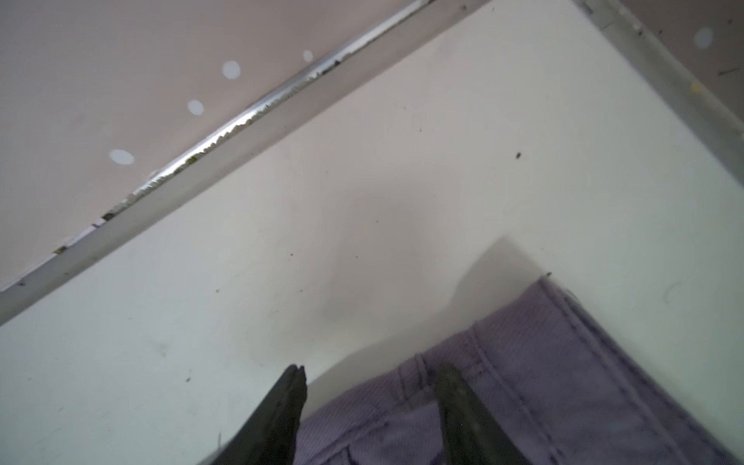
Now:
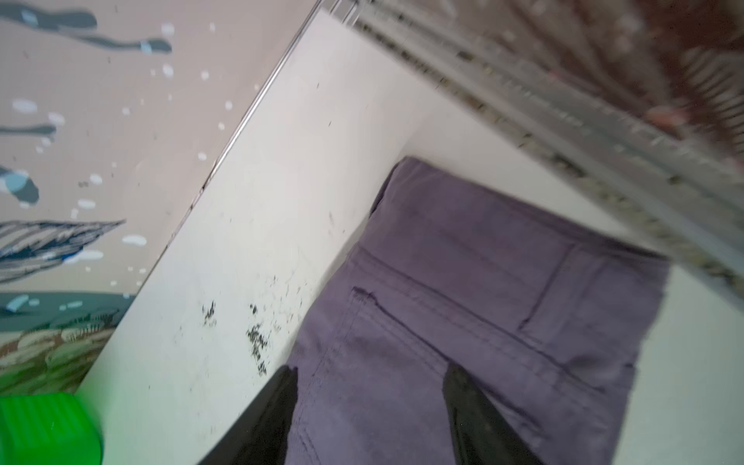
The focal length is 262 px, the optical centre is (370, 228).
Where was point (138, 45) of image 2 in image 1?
out of view
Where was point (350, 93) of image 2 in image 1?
[618, 227]
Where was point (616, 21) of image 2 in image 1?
out of view
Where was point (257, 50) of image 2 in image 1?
out of view
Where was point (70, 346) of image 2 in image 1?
out of view
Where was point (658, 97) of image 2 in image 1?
out of view
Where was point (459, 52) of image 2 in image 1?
out of view
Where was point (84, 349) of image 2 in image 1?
out of view
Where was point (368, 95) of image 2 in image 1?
[675, 261]
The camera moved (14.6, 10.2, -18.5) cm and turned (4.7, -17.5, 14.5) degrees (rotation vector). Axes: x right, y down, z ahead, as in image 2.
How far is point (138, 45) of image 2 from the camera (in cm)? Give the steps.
Match in image 1: out of view, so can't triangulate
Depth ≈ 26.8 cm
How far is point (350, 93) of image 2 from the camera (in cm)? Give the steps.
Match in image 1: (618, 227)
Lens distortion: small, but non-square pixels can throw off triangulation
Depth ≈ 25.8 cm
